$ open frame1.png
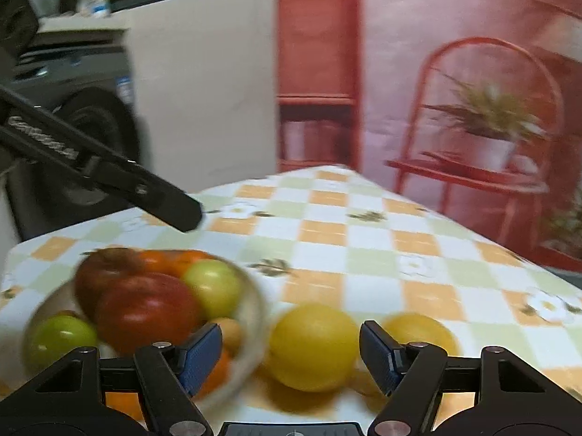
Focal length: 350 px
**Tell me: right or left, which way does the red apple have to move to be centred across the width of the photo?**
Right.

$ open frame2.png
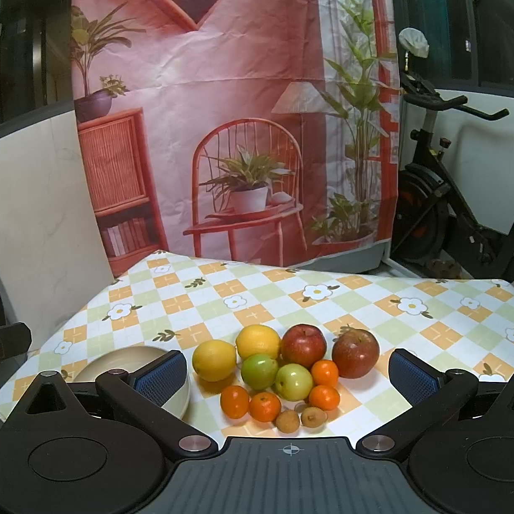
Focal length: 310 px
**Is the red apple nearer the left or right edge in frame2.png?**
Right.

